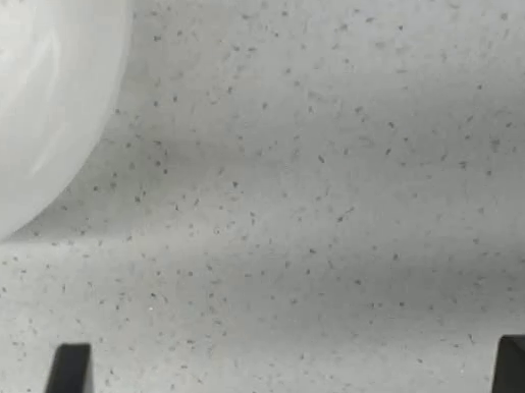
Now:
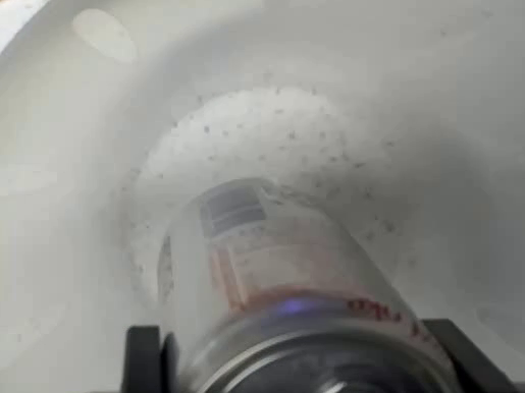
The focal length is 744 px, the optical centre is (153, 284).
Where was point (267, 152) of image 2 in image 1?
out of view
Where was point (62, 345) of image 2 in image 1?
out of view
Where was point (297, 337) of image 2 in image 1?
out of view
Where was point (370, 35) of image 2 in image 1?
out of view
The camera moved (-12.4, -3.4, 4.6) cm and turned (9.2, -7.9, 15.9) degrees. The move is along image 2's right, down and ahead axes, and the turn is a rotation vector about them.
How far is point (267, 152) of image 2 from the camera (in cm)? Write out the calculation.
Same point in image 1: out of view, so can't triangulate
Depth ≈ 27.6 cm
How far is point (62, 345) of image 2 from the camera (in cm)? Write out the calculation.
Same point in image 1: out of view, so can't triangulate
Depth ≈ 27.0 cm
